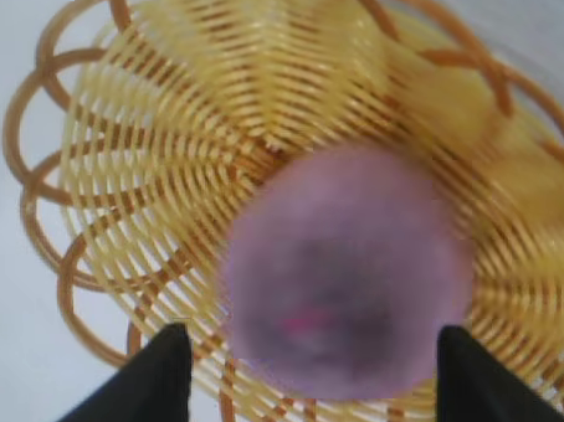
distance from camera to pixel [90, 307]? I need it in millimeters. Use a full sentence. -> From the viewpoint of this photo, pixel [90, 307] is 258 mm away.
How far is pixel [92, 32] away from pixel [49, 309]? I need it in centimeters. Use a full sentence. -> The vector from pixel [92, 32] to pixel [49, 309] has a length of 11.4 cm.
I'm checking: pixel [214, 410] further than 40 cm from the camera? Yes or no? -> no
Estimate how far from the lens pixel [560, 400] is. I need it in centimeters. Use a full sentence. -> Looking through the camera, pixel [560, 400] is about 20.7 cm away.
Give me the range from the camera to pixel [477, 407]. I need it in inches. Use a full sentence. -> Pixel [477, 407] appears at a camera distance of 3.8 in.
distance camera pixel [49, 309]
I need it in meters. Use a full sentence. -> The camera is separated from pixel [49, 309] by 0.265 m.
